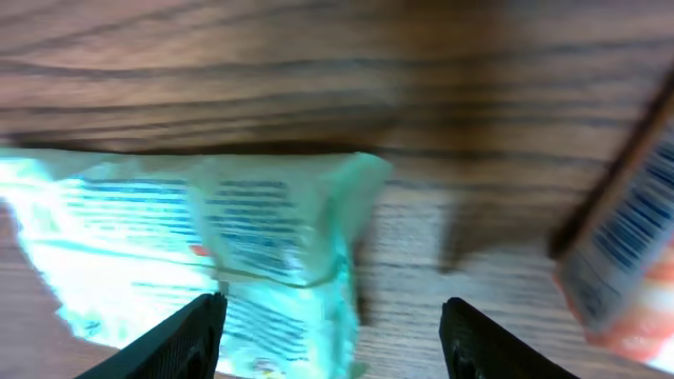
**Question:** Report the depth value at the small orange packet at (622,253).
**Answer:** 0.07 m

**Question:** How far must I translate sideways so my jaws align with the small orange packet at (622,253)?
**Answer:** right: 0.06 m

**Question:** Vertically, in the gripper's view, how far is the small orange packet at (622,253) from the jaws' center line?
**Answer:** up: 0.03 m

